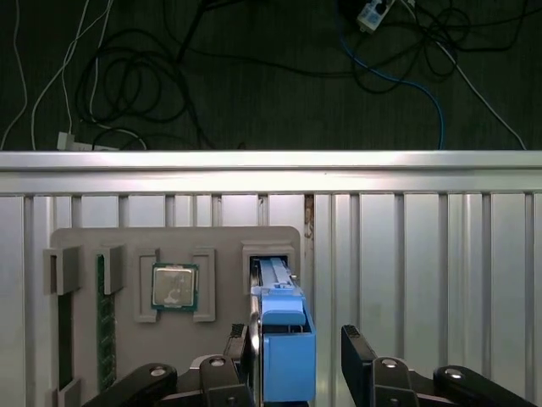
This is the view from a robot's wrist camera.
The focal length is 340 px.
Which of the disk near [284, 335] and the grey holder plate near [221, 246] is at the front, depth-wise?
I'd say the disk.
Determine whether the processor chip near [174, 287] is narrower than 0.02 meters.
No
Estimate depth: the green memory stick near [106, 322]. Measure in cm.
About 26.2 centimeters.
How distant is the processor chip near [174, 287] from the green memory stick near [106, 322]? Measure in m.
Around 0.059 meters.
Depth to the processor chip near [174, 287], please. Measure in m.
Close to 0.267 meters.
